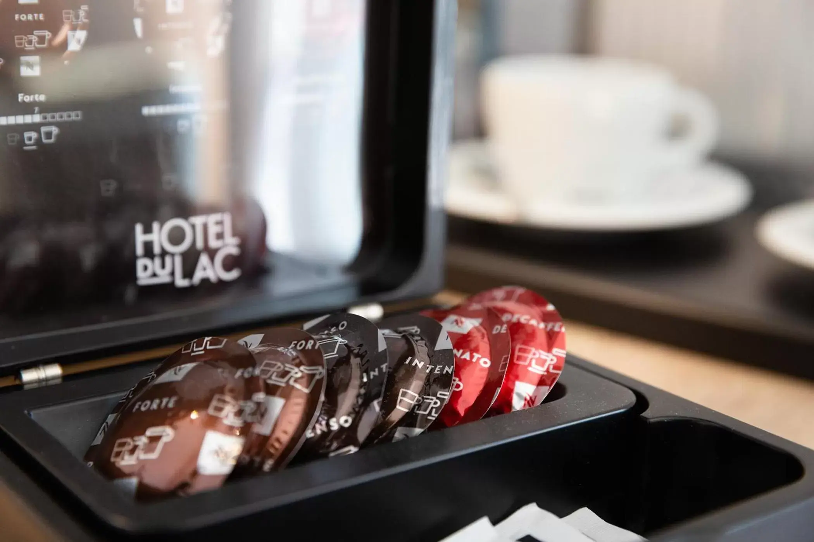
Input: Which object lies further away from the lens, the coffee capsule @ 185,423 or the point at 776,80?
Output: The point at 776,80
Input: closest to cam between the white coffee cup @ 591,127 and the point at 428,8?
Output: The point at 428,8
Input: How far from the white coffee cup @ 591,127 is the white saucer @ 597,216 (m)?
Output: ~0.044m
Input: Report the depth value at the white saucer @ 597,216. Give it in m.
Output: ~0.610m
